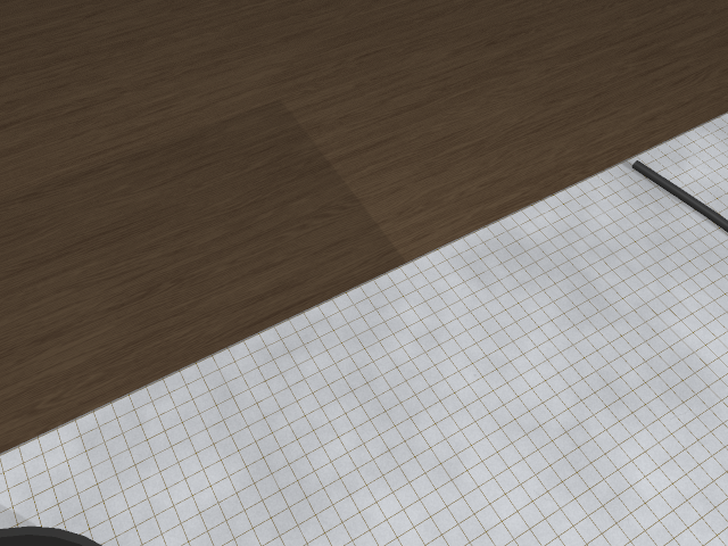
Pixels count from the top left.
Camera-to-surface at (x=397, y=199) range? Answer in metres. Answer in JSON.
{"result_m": 1.5}
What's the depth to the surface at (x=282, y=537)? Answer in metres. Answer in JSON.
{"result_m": 0.3}
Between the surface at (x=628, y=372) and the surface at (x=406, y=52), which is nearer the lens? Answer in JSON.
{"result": "surface at (x=628, y=372)"}
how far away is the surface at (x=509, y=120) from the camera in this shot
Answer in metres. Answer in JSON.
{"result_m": 1.6}
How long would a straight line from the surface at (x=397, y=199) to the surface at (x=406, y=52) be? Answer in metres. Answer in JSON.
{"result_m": 0.6}
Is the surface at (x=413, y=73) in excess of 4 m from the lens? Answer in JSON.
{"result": false}
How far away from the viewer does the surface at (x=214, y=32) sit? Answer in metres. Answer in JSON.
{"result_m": 1.8}
